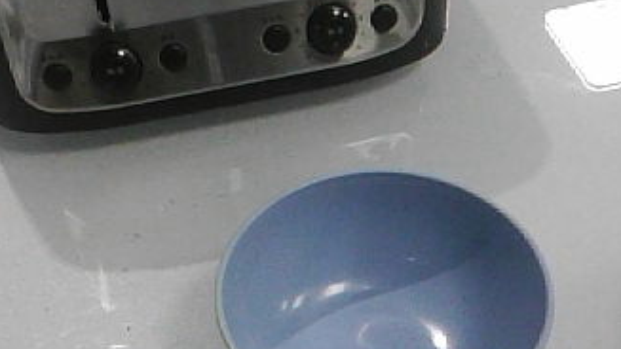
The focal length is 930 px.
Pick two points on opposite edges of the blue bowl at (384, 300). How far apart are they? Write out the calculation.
Actual size ~ 13.3 cm
Edges: (217, 302), (549, 302)
Size in pixels = 549 - 217 = 332 px
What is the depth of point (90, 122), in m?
0.500
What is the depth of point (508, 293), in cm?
39.6
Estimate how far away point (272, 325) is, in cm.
41.5
